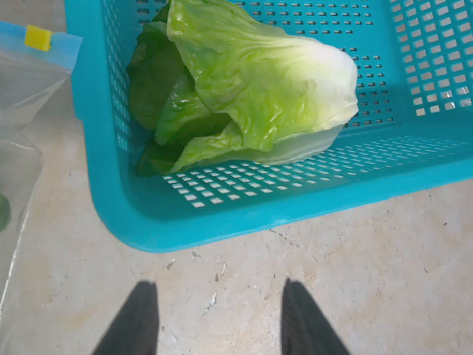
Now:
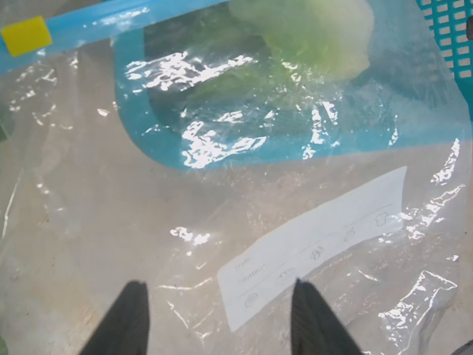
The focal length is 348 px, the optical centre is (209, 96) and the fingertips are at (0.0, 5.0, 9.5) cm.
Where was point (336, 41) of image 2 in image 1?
[312, 98]
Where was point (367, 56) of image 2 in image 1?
[353, 102]
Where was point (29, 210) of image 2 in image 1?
[31, 292]
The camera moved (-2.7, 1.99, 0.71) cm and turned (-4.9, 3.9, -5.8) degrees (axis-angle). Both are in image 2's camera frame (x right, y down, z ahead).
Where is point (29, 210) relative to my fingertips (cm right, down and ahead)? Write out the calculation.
In image 1: (31, 292)
Lens distortion: small
Without the rotation = (31, 292) rotated by (4.9, -3.9, 5.8) degrees = (-9, 242)
Parallax in x = -9 - 29 = -38 px
Pixels from centre = -9 - 209 = -218 px
Depth = (focal length * move right - pixels from centre * move ahead) / parallax = (348 * (-2.7) - (-218) * 0.71) / (-38) = (-939.6 - (-154.78)) / (-38) = -784.82 / (-38) = 20.7 cm
Right of the camera ≈ -10.8 cm
Down from the camera ≈ 6.3 cm
From the fingertips = (right, down, depth) - fingertips = (-10.8, 6.3, 20.7) - (0.0, 5.0, 9.5) = (-10.8, 1.3, 11.2) cm
Would closing now pinch that exact spot? no
